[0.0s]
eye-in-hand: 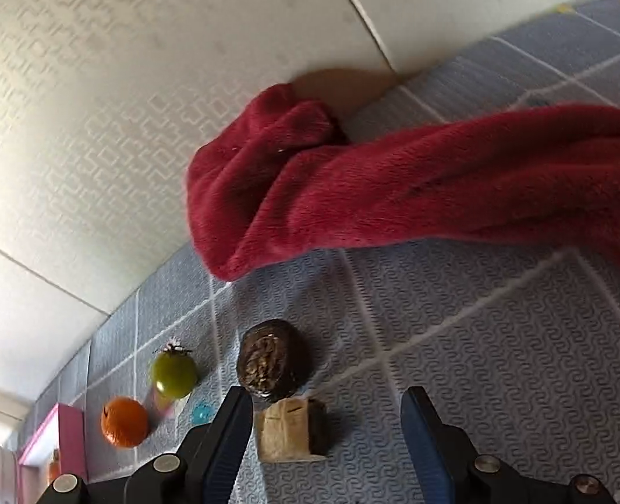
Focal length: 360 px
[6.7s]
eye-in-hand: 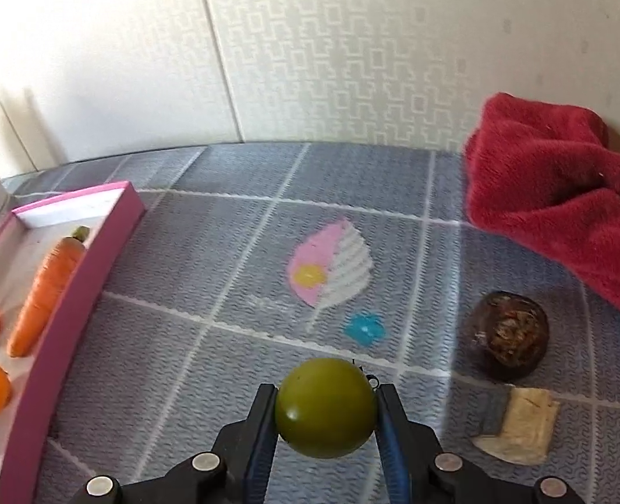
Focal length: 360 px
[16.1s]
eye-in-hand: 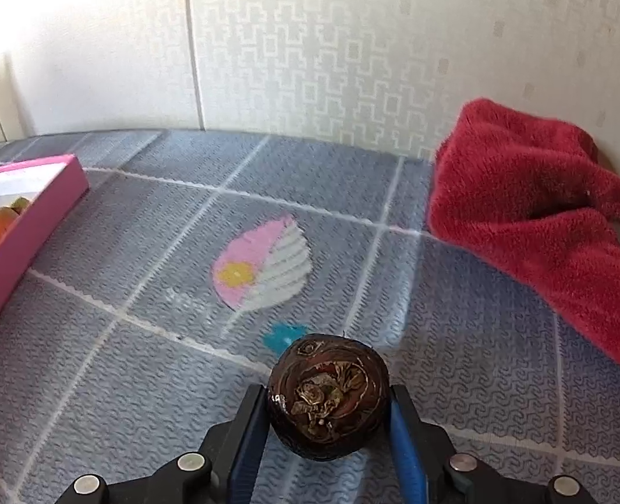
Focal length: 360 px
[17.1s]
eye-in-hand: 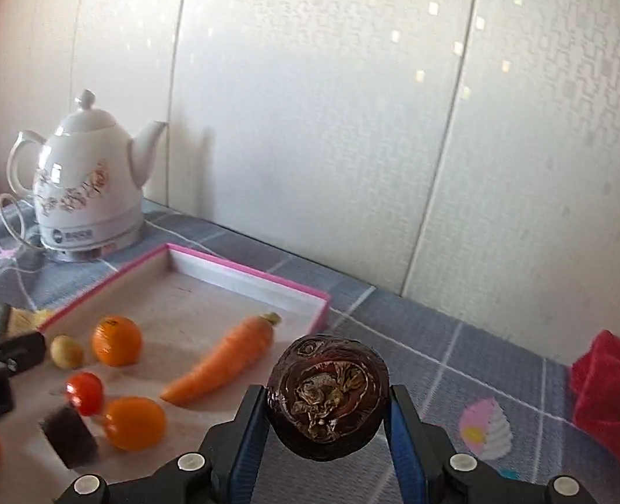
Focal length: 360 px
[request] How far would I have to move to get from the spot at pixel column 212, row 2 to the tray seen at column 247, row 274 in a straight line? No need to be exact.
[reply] 374 mm
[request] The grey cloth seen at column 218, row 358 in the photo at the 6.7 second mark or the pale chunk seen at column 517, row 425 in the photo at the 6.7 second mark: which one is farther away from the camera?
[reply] The grey cloth
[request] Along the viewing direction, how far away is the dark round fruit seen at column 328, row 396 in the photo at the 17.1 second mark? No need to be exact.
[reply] 101 mm
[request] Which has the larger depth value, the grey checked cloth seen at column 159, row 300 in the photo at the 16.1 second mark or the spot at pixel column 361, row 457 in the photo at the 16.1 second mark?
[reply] The grey checked cloth seen at column 159, row 300 in the photo at the 16.1 second mark
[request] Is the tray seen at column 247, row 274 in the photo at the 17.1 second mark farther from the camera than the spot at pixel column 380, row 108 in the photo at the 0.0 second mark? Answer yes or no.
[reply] Yes
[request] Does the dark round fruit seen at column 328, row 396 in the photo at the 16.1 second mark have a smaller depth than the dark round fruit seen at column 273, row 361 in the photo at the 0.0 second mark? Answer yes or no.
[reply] Yes
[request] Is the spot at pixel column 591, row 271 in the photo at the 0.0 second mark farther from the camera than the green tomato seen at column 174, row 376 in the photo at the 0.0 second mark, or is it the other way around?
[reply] The green tomato seen at column 174, row 376 in the photo at the 0.0 second mark
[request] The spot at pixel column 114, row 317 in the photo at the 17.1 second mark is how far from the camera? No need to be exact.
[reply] 239 mm
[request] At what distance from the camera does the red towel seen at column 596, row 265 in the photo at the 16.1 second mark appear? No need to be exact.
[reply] 124 mm
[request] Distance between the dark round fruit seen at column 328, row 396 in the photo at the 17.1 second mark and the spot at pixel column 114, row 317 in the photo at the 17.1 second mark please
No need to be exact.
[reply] 206 mm
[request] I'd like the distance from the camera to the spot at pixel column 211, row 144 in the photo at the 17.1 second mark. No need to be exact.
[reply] 463 mm
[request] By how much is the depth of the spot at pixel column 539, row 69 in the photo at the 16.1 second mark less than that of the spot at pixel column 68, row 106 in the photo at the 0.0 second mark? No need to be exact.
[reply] 35 mm
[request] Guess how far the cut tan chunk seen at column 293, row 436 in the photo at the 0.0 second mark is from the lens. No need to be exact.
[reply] 135 mm
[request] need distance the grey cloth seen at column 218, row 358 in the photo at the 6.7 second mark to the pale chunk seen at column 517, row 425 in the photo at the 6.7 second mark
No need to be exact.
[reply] 142 mm
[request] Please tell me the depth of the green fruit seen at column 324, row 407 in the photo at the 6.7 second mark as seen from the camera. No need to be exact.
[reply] 96 mm
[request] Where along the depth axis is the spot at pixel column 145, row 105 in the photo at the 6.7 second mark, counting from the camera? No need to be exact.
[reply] 324 mm
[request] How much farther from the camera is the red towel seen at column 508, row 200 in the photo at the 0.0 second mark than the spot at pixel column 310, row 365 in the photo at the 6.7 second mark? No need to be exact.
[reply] 21 mm
